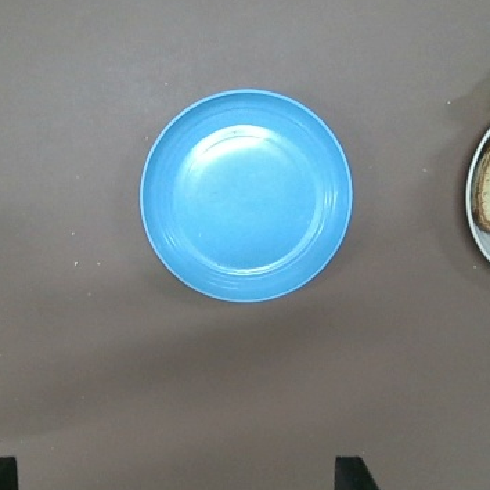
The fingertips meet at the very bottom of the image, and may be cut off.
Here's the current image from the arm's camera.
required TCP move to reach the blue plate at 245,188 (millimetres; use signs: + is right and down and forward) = [42, -104, 363]
